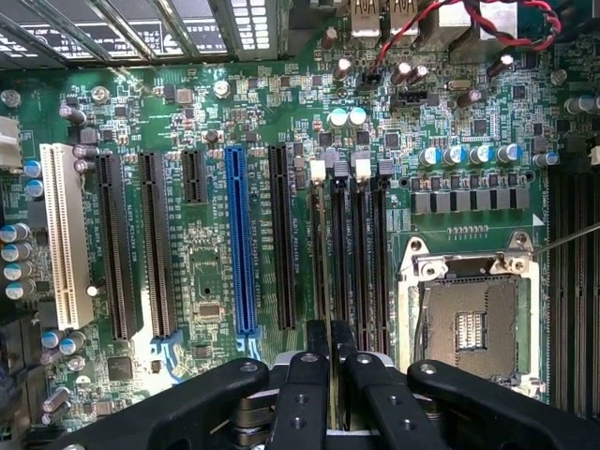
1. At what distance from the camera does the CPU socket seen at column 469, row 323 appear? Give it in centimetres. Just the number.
19.3
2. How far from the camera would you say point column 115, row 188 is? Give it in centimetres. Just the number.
17.5
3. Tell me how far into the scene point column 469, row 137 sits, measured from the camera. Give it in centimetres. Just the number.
18.8
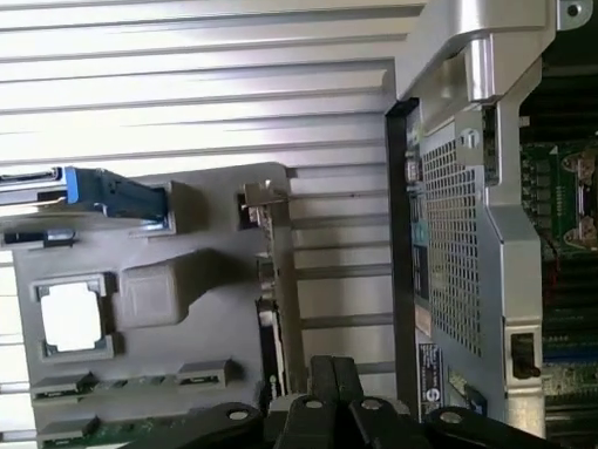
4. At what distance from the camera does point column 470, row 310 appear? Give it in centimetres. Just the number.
23.5
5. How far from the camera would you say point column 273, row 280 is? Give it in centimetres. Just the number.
28.4
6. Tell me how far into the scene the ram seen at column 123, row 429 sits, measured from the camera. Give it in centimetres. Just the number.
34.7
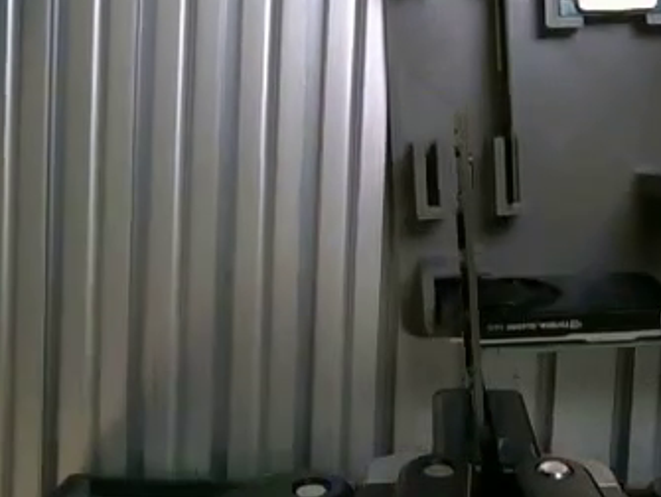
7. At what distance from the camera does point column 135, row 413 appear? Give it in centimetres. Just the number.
38.6
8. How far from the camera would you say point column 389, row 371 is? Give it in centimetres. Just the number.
38.3
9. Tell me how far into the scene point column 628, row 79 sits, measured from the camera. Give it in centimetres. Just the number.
35.3
